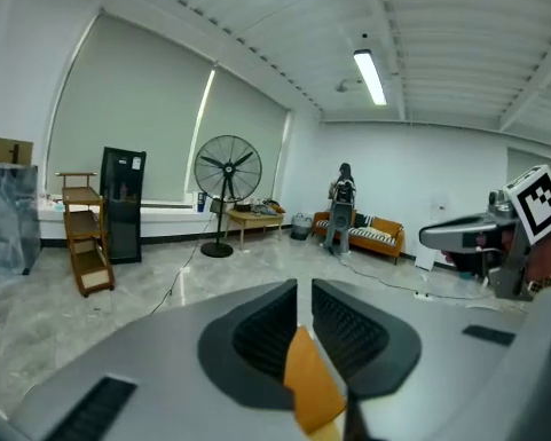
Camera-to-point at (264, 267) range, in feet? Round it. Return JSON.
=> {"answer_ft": 7}
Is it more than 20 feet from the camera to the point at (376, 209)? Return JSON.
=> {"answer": false}
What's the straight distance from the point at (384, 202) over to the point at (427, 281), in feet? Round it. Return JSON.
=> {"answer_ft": 6}
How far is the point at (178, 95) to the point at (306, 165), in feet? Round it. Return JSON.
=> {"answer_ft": 9}
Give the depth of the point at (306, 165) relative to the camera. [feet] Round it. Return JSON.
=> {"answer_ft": 12}
